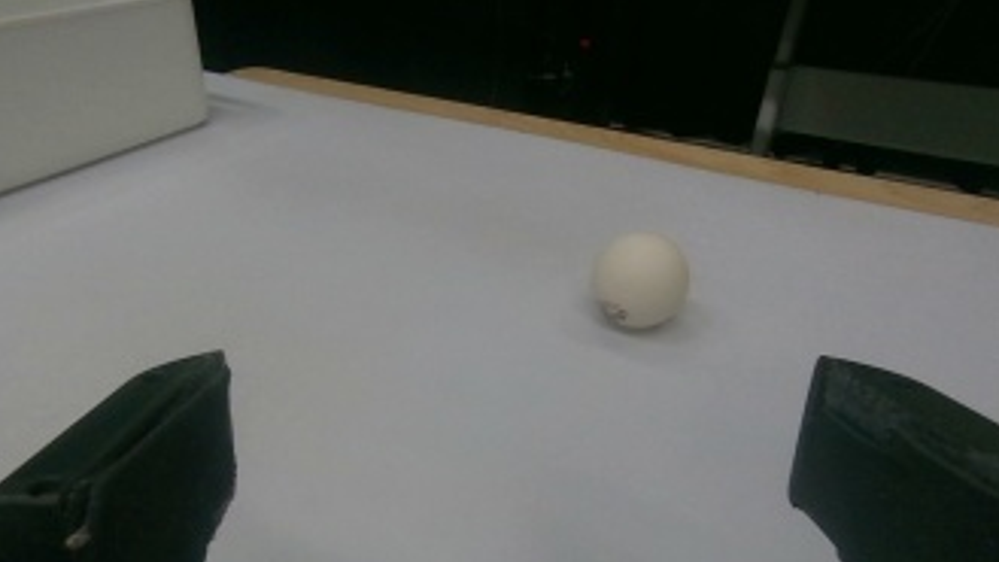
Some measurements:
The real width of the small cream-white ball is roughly 37 mm.
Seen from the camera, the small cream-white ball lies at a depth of 264 mm.
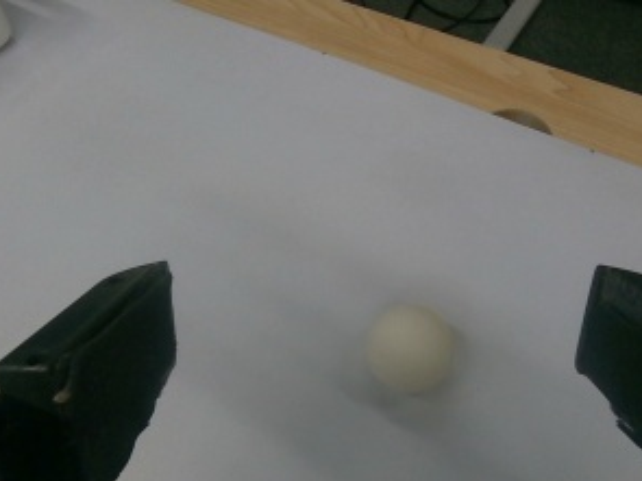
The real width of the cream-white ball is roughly 37 mm.
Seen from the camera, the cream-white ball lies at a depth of 201 mm.
